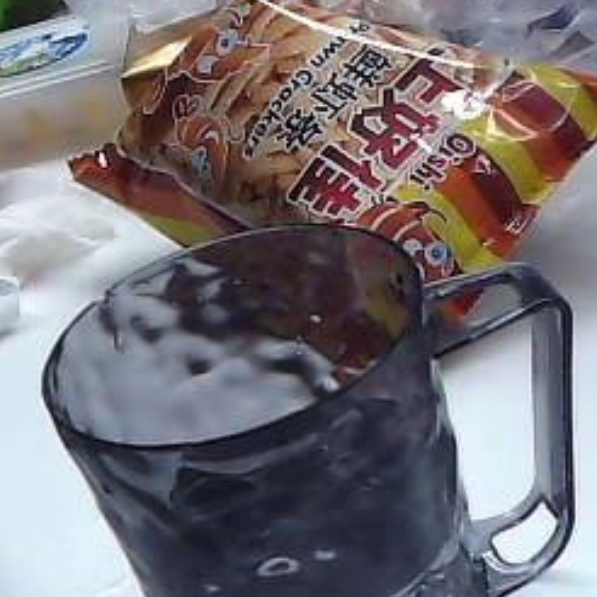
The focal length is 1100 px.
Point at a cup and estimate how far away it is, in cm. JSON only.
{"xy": [246, 396], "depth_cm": 26.5}
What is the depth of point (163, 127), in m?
0.402
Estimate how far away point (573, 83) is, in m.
0.371
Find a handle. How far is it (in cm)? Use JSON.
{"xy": [537, 304], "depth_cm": 22.1}
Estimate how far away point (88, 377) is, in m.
0.231
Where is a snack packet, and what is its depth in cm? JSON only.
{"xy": [294, 110], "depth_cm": 36.8}
